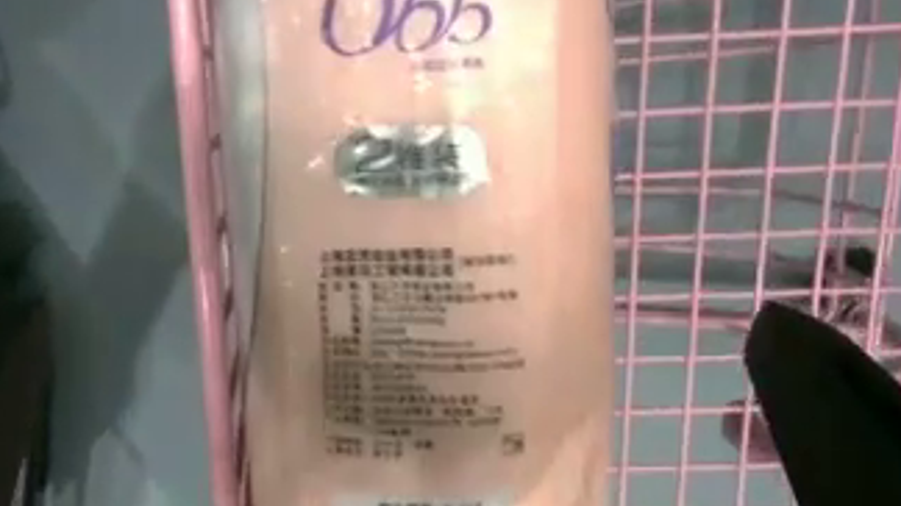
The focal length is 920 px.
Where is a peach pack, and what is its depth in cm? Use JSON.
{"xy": [407, 201], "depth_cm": 17.3}
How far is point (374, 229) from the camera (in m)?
0.176
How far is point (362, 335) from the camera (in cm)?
18.2
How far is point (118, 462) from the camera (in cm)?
102.4
